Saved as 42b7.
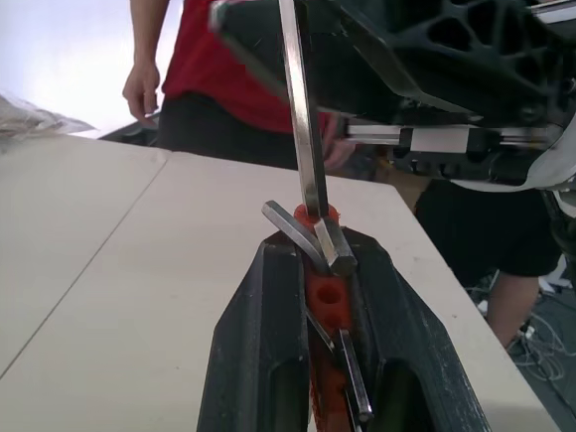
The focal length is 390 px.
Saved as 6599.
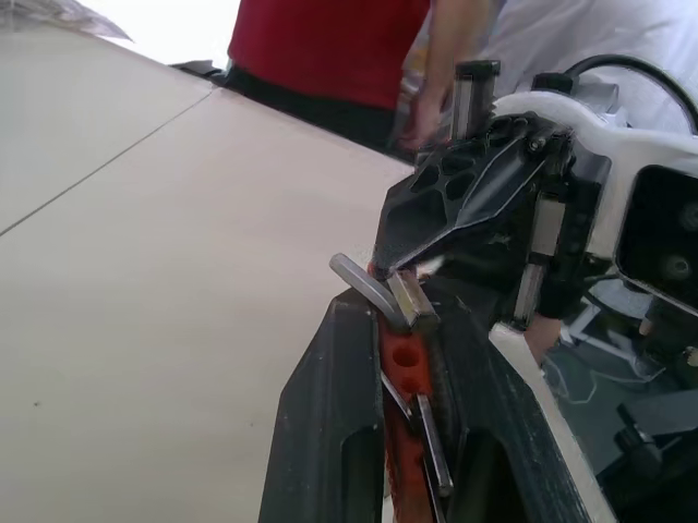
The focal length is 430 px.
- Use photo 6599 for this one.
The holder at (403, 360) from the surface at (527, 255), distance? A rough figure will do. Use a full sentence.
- The distance from the holder at (403, 360) to the surface at (527, 255) is 8 centimeters.
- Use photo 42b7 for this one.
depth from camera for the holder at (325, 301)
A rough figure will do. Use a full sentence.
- The holder at (325, 301) lies at roughly 8 centimeters from the camera.
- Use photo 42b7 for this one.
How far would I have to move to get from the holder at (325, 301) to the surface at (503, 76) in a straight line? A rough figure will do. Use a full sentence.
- The holder at (325, 301) and the surface at (503, 76) sit about 6 centimeters from each other.
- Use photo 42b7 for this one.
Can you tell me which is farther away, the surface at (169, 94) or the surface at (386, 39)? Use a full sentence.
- From the camera's viewpoint, the farther of the surface at (169, 94) and the surface at (386, 39) is the surface at (169, 94).
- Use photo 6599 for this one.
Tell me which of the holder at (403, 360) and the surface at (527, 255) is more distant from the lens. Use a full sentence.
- Comparing how far the holder at (403, 360) and the surface at (527, 255) are from the camera, the farther is the surface at (527, 255).
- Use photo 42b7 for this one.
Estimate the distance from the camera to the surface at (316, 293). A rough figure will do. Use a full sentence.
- The surface at (316, 293) lies at roughly 8 centimeters from the camera.
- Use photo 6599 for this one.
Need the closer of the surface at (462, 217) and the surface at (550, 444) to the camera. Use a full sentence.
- Looking at the surface at (462, 217) and the surface at (550, 444), the camera sits closer to the surface at (550, 444).
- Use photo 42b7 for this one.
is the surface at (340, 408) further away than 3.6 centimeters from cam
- yep
